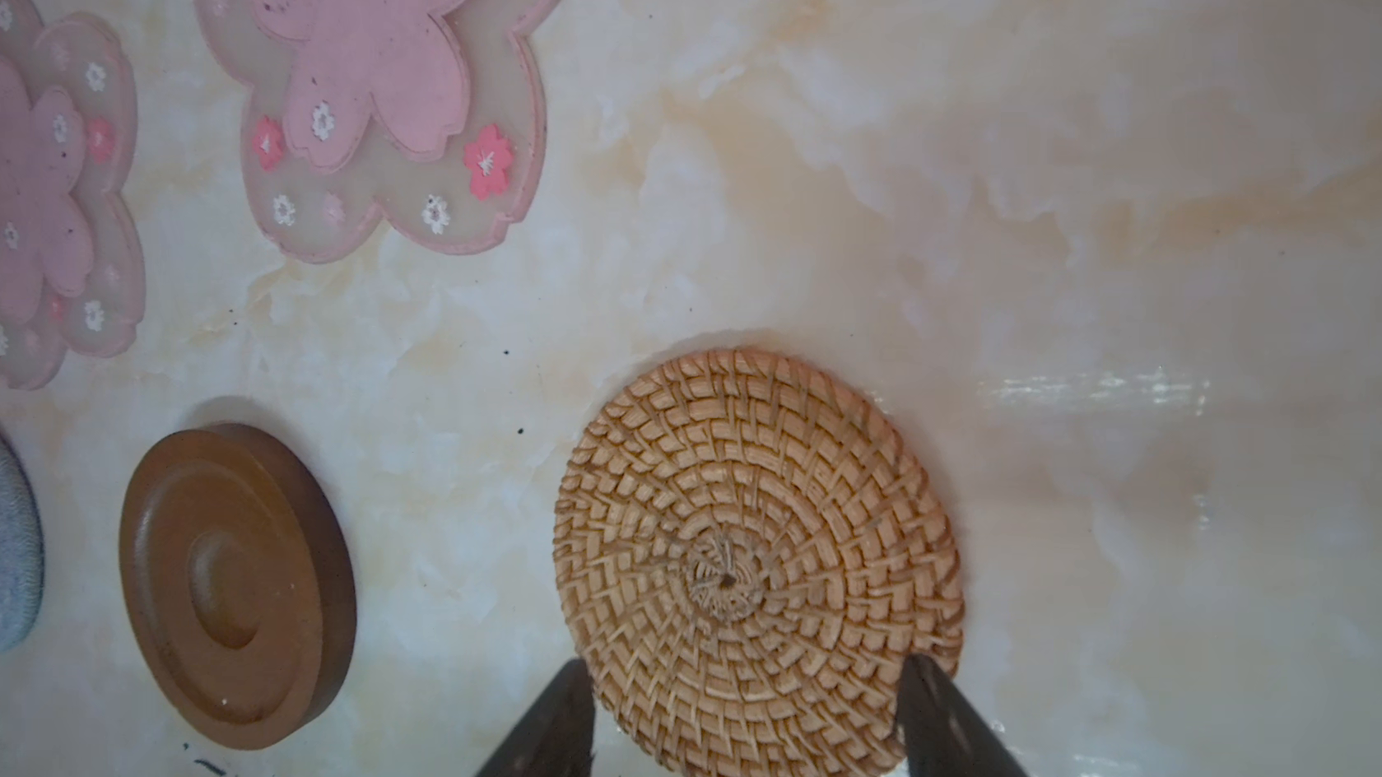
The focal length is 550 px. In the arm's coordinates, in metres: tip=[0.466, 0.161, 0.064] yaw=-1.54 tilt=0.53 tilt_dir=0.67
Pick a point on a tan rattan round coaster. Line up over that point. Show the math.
Tan rattan round coaster: at (756, 551)
Where the gripper would land: (795, 586)
Gap right in the image ≈ -0.010 m
Gap up in the image ≈ 0.007 m
Image right, in the arm's axes = (cos(yaw), sin(yaw)) = (cos(-1.54), sin(-1.54)) = (0.031, -1.000)
Image up, in the arm's axes = (-sin(yaw), cos(yaw)) = (1.000, 0.031)
Move = gap right × image right + gap up × image up = -0.010 × (0.031, -1.000) + 0.007 × (1.000, 0.031) = (0.007, 0.010) m
New position = tip + move = (0.466, 0.161) + (0.007, 0.010) = (0.473, 0.171) m
Length of the move = √(0.007² + 0.010²) = 0.012 m
Lined up before the move (within 0.02 m)? 0.012 < 0.02, so yes
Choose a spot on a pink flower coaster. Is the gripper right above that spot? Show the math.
Pink flower coaster: at (372, 9)
Where the gripper would land: (795, 586)
Gap right in the image ≈ -0.131 m
Gap up in the image ≈ 0.150 m
Image right, in the arm's axes = (cos(yaw), sin(yaw)) = (cos(-1.54), sin(-1.54)) = (0.031, -1.000)
Image up, in the arm's axes = (-sin(yaw), cos(yaw)) = (1.000, 0.031)
Move = gap right × image right + gap up × image up = -0.131 × (0.031, -1.000) + 0.150 × (1.000, 0.031) = (0.146, 0.136) m
New position = tip + move = (0.466, 0.161) + (0.146, 0.136) = (0.612, 0.297) m
Length of the move = √(0.146² + 0.136²) = 0.200 m
Lined up (within 0.02 m)? 0.200 ≥ 0.02, so no
